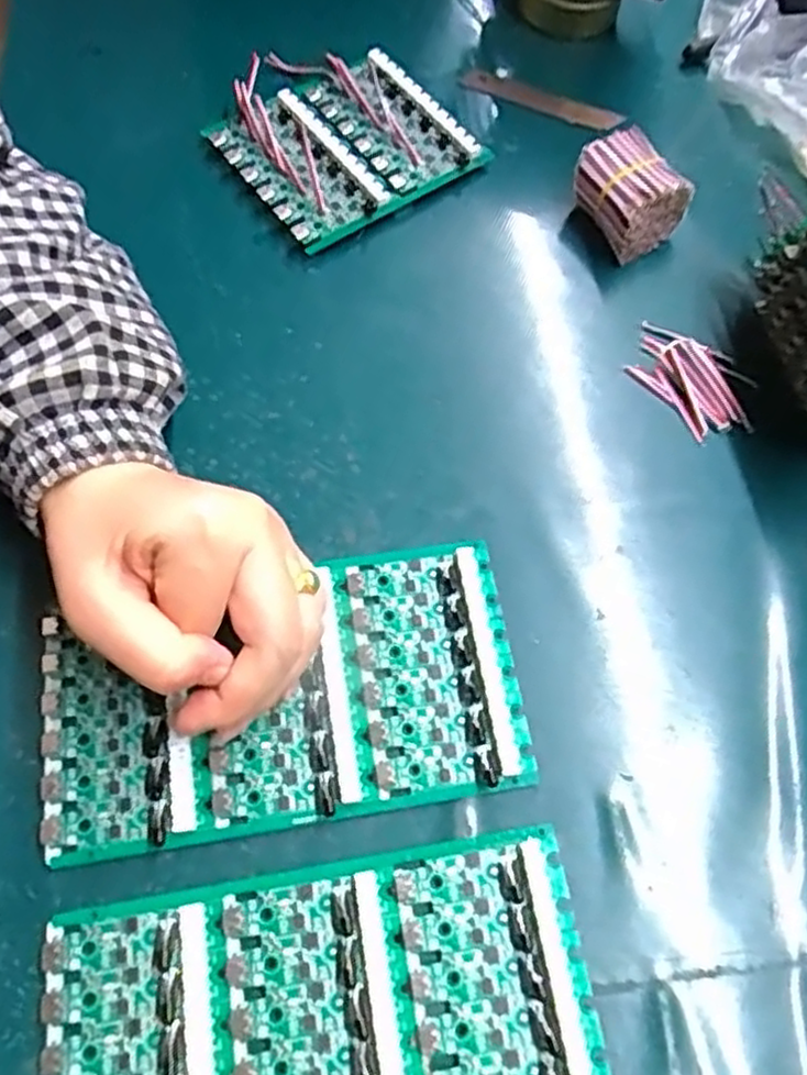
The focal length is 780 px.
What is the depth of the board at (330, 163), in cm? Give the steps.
Endpoints: (255, 53), (397, 212)
Real span ≈ 11.8 cm
Span in the image = √((397 − 255)² + (212 − 53)²) = 213 px
Distance from the camera = focal length × real span / span in the image = 780 × 11.8 / 213 = 43.2 cm
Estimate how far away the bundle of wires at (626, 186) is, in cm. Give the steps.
Endpoints: (597, 137), (667, 240)
Real span ≈ 6.6 cm
Span in the image = √((667 − 597)² + (240 − 137)²) = 125 px
Distance from the camera = focal length × real span / span in the image = 780 × 6.6 / 125 = 41.2 cm
